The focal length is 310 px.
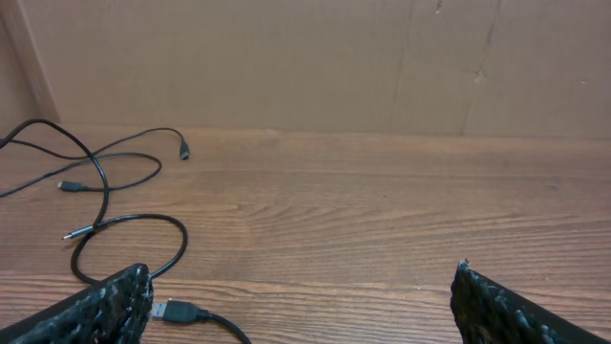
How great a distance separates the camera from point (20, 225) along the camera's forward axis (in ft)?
1.174

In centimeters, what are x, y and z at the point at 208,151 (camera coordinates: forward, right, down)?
(53.3, -16.8, -3.6)

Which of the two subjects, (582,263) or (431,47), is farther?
(431,47)

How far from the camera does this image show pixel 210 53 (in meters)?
0.555

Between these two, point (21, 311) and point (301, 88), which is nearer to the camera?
point (21, 311)

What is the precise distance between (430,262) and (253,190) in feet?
0.787

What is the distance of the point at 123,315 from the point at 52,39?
676mm

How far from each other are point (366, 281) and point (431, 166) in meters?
0.274

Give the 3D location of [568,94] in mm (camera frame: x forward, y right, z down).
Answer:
(578, 494, -148)

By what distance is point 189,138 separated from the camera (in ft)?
1.895

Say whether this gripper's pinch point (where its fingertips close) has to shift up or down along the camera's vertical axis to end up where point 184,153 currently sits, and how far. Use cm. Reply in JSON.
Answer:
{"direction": "up", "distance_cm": 6.6}

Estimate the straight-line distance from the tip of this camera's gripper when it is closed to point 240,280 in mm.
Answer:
225

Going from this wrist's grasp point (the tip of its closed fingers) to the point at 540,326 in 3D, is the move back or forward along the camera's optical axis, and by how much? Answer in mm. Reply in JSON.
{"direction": "back", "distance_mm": 34}

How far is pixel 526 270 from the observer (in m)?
0.318

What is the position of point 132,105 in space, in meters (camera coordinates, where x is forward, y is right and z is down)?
(0.606, -0.342, -0.132)

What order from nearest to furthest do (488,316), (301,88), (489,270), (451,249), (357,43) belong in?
(488,316)
(489,270)
(451,249)
(357,43)
(301,88)

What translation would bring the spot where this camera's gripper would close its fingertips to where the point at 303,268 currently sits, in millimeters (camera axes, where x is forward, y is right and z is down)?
(219, -2, 64)

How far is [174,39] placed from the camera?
545 mm

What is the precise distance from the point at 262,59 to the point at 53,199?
0.379 meters

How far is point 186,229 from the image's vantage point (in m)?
0.360

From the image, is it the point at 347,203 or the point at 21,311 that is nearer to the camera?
the point at 21,311

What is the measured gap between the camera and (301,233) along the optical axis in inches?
14.16

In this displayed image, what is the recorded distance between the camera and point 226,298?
0.281 metres

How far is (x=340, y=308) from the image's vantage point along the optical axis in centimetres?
27.6

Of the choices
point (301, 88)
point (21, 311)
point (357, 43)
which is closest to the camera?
point (21, 311)

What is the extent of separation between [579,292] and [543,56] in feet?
1.441

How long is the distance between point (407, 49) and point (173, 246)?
48.7 centimetres
